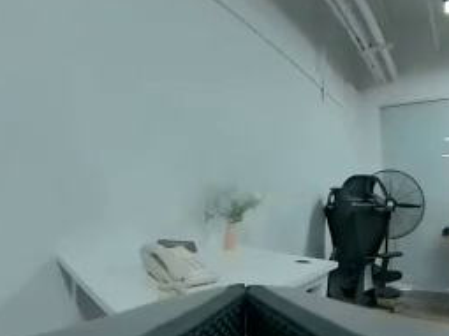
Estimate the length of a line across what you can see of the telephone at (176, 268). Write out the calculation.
Real size ≈ 16.7 cm
Opposite edges: (145, 268), (205, 268)
Apparent size = 205 - 145 = 60 px
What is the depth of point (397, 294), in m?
2.188
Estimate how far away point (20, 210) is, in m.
0.689
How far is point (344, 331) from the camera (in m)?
0.068
